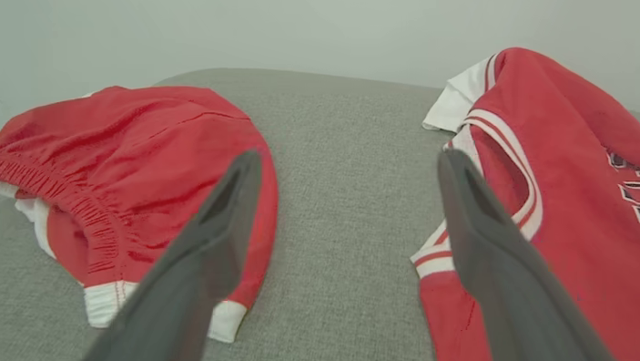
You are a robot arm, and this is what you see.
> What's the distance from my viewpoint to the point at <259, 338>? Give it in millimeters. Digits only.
219
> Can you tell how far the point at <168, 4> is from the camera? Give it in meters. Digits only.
0.644
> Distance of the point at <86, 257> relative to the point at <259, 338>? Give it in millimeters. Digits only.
104
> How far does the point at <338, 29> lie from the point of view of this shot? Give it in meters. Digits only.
0.606
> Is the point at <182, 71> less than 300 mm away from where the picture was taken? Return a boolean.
False
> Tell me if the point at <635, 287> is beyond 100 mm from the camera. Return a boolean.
True
